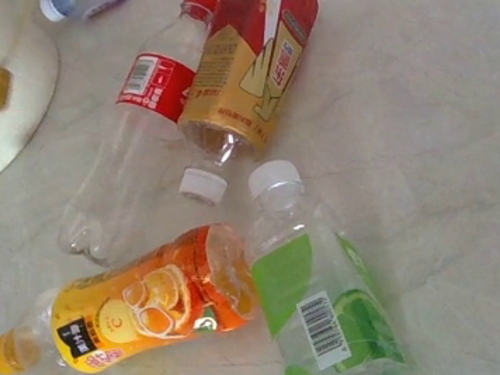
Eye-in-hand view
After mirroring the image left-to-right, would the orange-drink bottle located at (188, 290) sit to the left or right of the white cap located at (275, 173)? right
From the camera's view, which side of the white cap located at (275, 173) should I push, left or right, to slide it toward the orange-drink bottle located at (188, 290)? right
